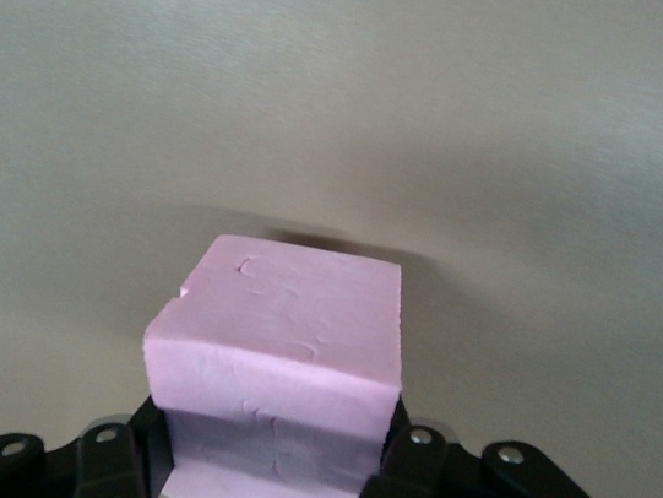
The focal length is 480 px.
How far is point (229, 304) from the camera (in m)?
0.126
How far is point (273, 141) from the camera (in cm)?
18.8
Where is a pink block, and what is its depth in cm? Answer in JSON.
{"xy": [275, 357], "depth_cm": 11.0}
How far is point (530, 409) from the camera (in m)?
0.198
